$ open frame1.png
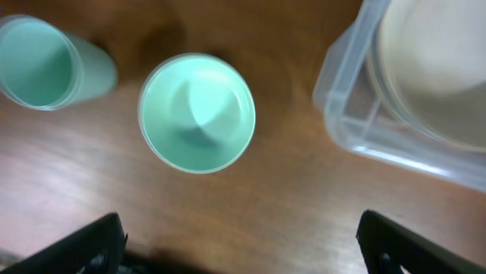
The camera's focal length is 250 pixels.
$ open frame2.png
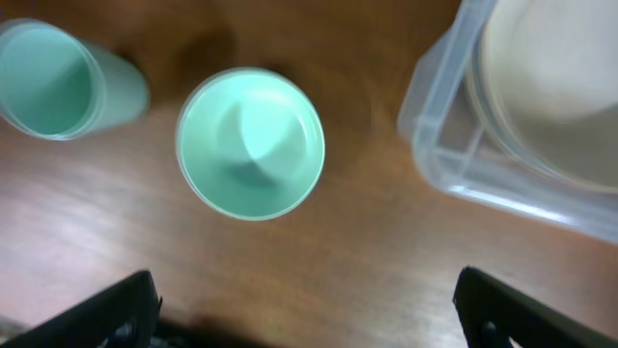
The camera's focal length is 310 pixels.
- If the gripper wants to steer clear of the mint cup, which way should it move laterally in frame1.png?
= right
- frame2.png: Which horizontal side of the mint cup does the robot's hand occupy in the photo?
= right
